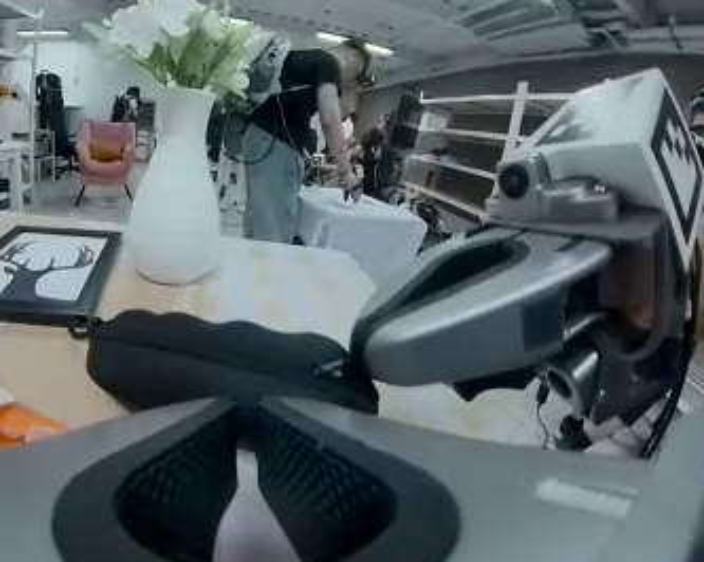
* **nearest to cam (the spot at pixel (246, 465)|the spot at pixel (117, 172)):** The spot at pixel (246, 465).
* **the spot at pixel (309, 11) camera depth:** 3.52 metres.
* **depth to the spot at pixel (79, 49):** 2.78 metres.
* **distance from camera to the spot at pixel (335, 322):** 0.34 metres.
* **the spot at pixel (66, 197) distance from viewpoint:** 2.31 metres.
* **depth of the spot at pixel (506, 425):** 0.27 metres.
* **3D dist the spot at pixel (335, 322) to the spot at pixel (66, 197):** 3.55 metres.
